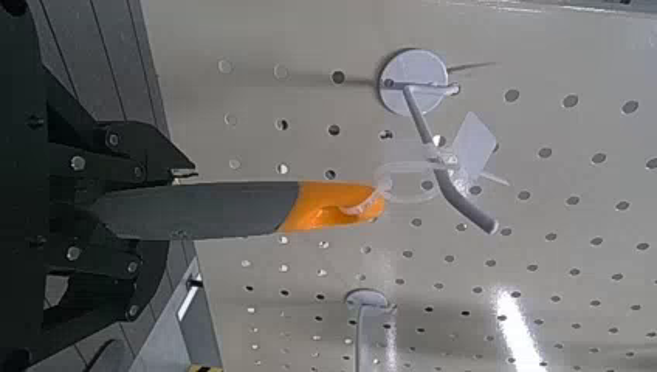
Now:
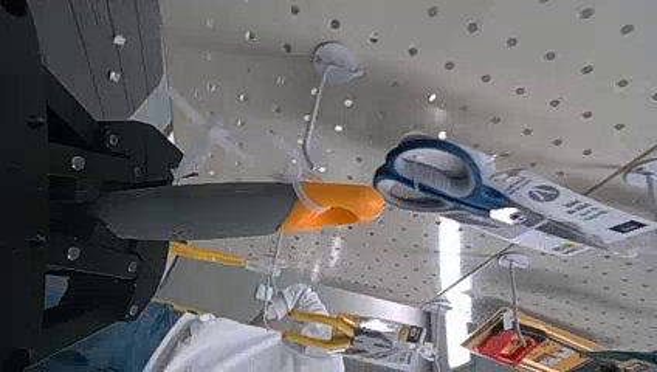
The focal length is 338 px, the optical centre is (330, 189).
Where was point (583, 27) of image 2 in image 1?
[598, 250]
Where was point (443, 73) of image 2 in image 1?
[473, 295]
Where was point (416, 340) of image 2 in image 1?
out of view
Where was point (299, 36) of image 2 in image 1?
[330, 288]
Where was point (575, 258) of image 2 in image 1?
out of view
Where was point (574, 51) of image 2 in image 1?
[597, 266]
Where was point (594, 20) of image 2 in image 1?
[606, 245]
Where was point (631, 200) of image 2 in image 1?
out of view
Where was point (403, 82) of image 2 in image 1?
[436, 306]
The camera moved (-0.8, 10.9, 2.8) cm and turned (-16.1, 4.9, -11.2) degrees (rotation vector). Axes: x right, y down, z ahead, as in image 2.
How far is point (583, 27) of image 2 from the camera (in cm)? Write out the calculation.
Same point in image 1: (598, 250)
Lens distortion: small
Without the rotation = (598, 250) rotated by (16.1, -4.9, 11.2) degrees = (541, 198)
Parallax in y = 198 - 27 = 171 px
Pixels from centre = 198 - 189 = 9 px
Depth = (focal length * move down - pixels from centre * move ahead) / parallax = (338 * 10.9 - 9 * 2.8) / 171 = (3684.2 - 25.2) / 171 = 3659 / 171 = 21.4 cm
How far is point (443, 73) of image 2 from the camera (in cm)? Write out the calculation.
Same point in image 1: (473, 295)
Lens distortion: small
Without the rotation = (473, 295) rotated by (16.1, -4.9, 11.2) degrees = (421, 216)
Parallax in y = 216 - 73 = 143 px
Pixels from centre = 216 - 189 = 27 px
Depth = (focal length * move down - pixels from centre * move ahead) / parallax = (338 * 10.9 - 27 * 2.8) / 143 = (3684.2 - 75.6) / 143 = 3608.6 / 143 = 25.2 cm
